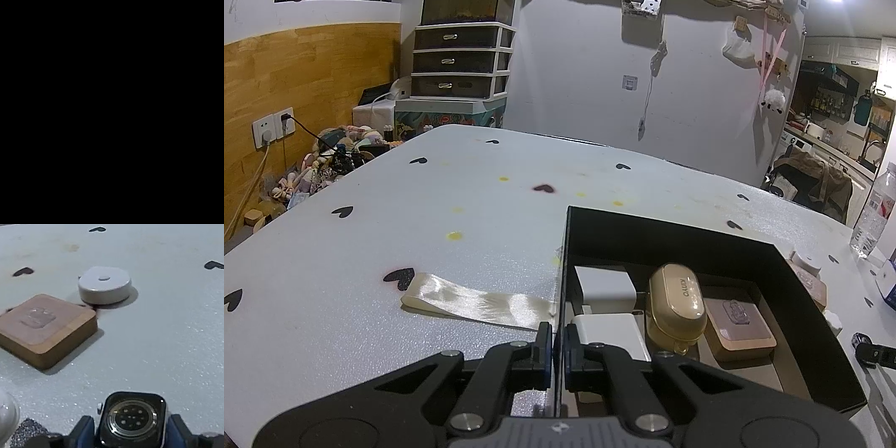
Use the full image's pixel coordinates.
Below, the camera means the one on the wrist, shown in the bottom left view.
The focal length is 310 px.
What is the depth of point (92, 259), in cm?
36.6
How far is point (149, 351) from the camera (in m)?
0.22
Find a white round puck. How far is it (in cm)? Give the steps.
Position in the image: (105, 284)
Endpoints: (78, 287), (131, 283)
Span in the image = √((131 - 78)² + (287 - 283)²) = 53 px
Real span ≈ 4.9 cm
Distance = focal length × real span / span in the image = 310 × 4.9 / 53 = 28.7 cm
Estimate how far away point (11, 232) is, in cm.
50.4
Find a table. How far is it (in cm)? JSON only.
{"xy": [209, 348], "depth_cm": 22.1}
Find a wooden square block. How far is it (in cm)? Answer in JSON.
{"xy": [43, 330], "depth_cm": 22.4}
